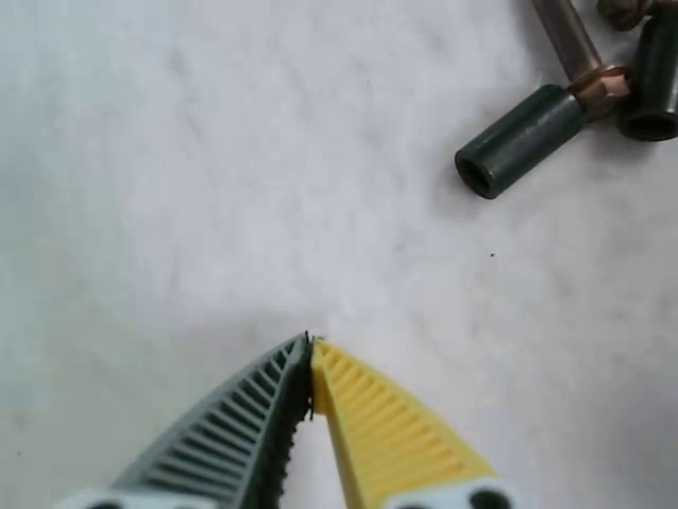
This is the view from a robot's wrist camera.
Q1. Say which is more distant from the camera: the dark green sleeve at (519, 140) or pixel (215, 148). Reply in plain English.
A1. For the dark green sleeve at (519, 140) versus pixel (215, 148), the deeper object is pixel (215, 148).

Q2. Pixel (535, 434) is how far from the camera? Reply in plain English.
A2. The camera's distance to pixel (535, 434) comes out to 0.139 meters.

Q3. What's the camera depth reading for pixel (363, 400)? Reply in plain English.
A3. In this image, the depth of pixel (363, 400) is roughly 0.103 meters.

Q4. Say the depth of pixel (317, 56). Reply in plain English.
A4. The distance between the lens and pixel (317, 56) is 0.166 meters.

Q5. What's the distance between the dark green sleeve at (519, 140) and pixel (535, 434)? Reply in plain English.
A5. The vector from the dark green sleeve at (519, 140) to pixel (535, 434) has a length of 0.085 meters.

